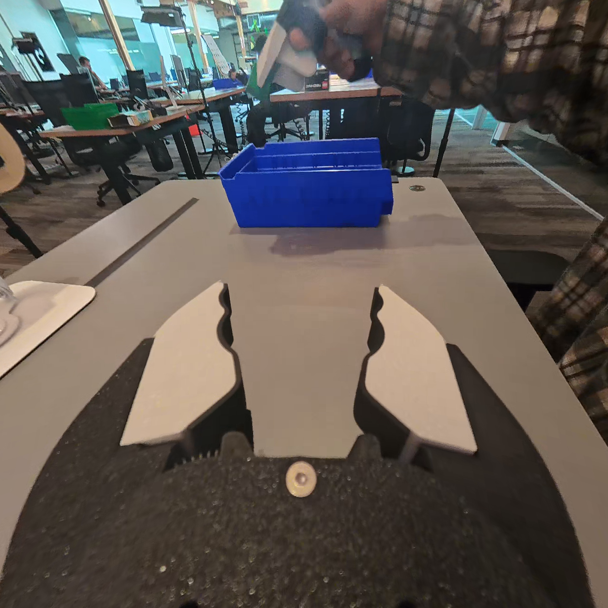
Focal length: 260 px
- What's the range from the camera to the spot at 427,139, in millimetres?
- 1837 millimetres
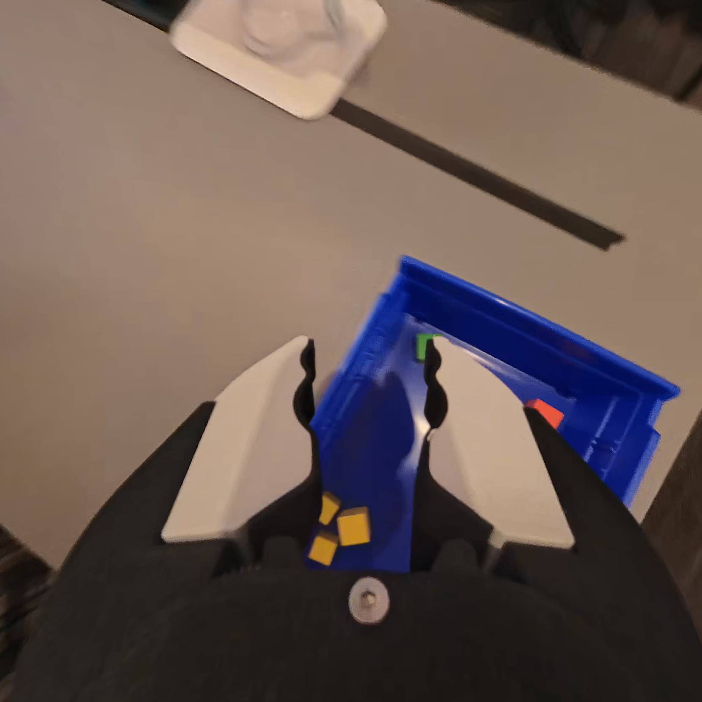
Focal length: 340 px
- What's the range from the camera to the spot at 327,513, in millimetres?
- 313 millimetres
